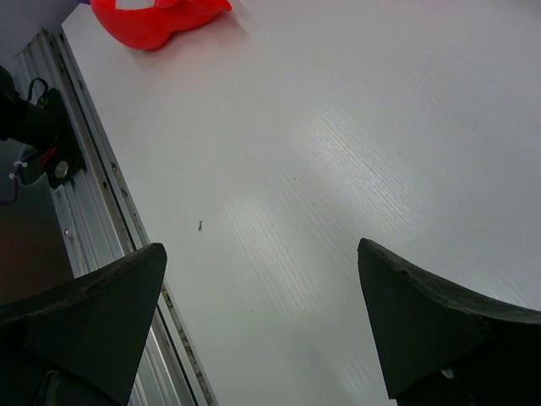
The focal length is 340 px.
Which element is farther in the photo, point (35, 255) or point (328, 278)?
point (35, 255)

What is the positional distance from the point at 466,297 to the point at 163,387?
363 mm

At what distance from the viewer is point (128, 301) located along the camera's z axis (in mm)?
111

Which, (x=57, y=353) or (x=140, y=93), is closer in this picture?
(x=57, y=353)

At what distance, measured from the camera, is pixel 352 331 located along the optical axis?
290 millimetres

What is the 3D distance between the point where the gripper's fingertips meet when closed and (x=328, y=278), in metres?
0.178

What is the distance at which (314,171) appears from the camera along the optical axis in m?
0.344

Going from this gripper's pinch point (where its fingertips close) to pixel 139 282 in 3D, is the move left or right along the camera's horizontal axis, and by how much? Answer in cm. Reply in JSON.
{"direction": "left", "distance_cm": 4.3}

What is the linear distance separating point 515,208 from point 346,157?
14.7 centimetres

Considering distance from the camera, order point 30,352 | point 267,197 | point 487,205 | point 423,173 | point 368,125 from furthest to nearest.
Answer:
point 267,197
point 368,125
point 423,173
point 487,205
point 30,352

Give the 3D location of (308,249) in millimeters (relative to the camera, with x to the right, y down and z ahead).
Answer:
(35, 43, 326)

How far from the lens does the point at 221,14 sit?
0.462 metres

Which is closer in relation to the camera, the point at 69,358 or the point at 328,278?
the point at 69,358

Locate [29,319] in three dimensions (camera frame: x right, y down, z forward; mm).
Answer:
(-51, 24, 69)

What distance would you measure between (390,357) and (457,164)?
0.233 meters

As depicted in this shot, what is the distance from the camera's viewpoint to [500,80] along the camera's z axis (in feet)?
0.951

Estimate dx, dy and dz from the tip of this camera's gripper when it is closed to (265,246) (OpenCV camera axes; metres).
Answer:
(-0.002, 0.023, 0.197)

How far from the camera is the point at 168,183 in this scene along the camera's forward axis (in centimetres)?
42.6

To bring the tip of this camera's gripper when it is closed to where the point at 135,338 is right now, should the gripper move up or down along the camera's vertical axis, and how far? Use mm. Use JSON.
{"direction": "down", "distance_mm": 27}

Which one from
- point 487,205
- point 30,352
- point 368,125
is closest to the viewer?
point 30,352

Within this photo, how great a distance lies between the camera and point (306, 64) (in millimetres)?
381

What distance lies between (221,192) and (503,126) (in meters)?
0.280

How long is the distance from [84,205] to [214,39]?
11.90 inches

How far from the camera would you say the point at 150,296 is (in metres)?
0.131

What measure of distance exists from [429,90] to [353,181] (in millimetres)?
112

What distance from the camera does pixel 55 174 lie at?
1.716ft

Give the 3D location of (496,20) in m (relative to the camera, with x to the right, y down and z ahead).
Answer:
(0.206, -0.170, 0.304)
